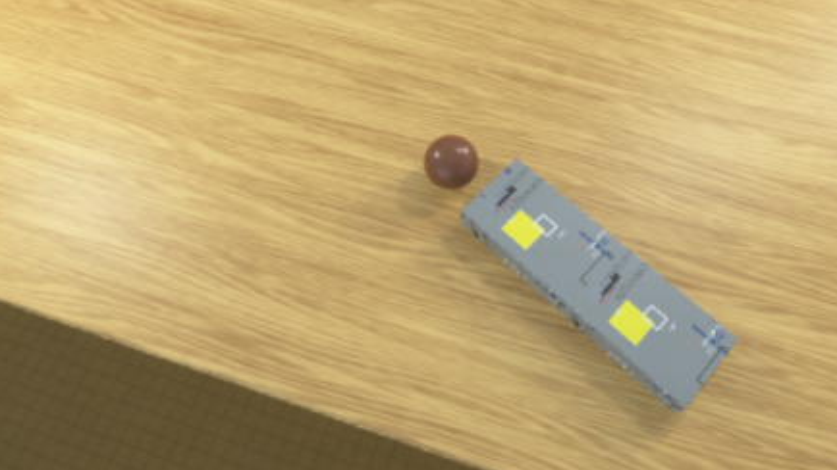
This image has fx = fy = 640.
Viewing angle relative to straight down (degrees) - 22°
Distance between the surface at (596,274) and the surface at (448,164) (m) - 0.132 m
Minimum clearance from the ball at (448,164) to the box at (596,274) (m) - 0.013 m
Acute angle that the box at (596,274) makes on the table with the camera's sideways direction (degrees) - 45°
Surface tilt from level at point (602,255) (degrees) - 0°
